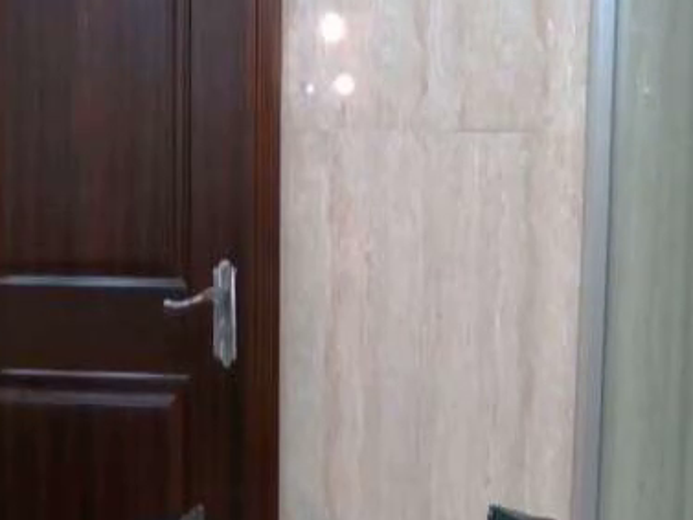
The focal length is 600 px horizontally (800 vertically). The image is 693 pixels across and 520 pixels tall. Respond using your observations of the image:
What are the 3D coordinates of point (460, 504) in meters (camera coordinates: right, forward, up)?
(0.199, 1.011, -0.317)

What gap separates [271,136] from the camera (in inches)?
39.91

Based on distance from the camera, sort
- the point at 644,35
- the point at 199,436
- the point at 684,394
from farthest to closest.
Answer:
1. the point at 199,436
2. the point at 644,35
3. the point at 684,394

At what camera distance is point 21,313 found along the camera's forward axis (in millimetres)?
1129

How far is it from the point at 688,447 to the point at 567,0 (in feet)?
1.822

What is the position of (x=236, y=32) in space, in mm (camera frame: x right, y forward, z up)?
(-205, 1130, 318)

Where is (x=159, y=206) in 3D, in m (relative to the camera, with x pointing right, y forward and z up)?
(-0.357, 1.131, 0.076)

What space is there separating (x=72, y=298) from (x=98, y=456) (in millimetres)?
238

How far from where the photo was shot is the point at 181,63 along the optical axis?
113.3 cm

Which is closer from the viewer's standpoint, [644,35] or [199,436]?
[644,35]

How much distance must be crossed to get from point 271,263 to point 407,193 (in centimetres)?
24.6

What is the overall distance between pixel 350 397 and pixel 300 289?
165 millimetres

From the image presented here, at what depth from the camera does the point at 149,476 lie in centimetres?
112.5

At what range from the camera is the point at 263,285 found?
1.010 meters

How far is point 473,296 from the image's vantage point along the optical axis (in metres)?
1.010

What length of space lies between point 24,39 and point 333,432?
81.6 centimetres

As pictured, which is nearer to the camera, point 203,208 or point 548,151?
point 548,151

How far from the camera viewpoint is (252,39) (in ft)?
3.359

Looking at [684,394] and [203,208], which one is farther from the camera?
[203,208]

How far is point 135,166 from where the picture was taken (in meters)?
1.132

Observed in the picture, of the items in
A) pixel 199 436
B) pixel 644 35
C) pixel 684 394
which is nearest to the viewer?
pixel 684 394

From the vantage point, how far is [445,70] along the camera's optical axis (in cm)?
101.2

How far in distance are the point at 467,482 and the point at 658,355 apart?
1.099 feet
